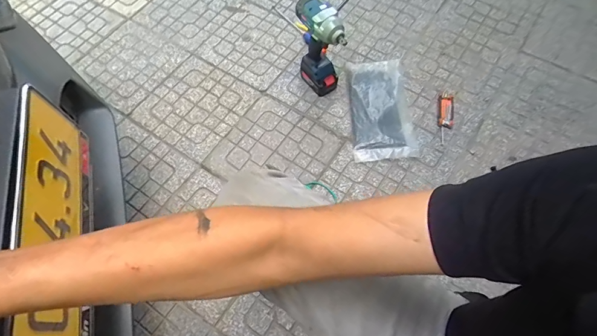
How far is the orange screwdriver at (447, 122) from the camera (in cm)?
102.8
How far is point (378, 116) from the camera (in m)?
1.038
